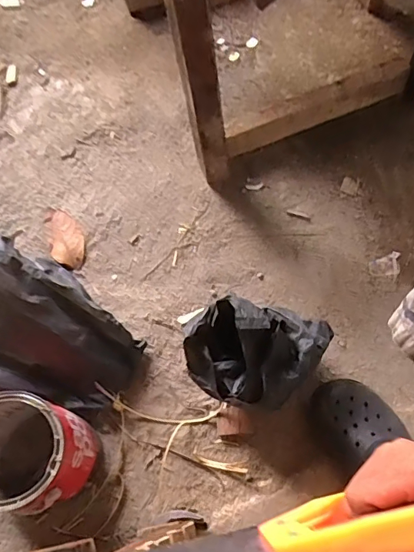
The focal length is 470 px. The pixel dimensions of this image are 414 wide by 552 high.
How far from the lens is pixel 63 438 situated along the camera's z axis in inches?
24.59

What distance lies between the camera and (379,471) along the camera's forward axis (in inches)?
10.13

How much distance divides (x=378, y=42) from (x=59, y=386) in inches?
37.45

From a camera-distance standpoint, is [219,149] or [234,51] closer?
[219,149]

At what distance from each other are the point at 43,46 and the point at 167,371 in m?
0.786

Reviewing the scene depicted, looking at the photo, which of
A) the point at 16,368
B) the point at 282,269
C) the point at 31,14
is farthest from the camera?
the point at 31,14

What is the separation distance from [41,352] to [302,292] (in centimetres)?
44.5

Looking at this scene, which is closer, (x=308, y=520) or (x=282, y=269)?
(x=308, y=520)

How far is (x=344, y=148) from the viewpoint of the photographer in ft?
3.176

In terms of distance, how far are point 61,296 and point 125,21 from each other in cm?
71.8

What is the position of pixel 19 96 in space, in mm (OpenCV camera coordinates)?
(-379, -358, 1106)

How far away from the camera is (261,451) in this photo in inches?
28.99

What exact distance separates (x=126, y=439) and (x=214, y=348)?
216 millimetres

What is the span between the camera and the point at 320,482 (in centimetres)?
64.7

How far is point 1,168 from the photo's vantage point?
102.6 cm

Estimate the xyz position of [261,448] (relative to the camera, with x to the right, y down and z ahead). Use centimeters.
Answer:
(9.0, 28.4, 73.9)

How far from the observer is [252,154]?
3.184 ft

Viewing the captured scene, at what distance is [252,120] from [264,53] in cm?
25.1

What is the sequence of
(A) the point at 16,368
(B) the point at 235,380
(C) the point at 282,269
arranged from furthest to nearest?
(C) the point at 282,269, (A) the point at 16,368, (B) the point at 235,380

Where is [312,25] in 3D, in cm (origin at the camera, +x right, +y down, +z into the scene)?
(23.6, -53.2, 110.9)

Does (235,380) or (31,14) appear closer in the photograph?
(235,380)

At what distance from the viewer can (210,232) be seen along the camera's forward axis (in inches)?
36.24

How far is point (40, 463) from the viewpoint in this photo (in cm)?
74.7
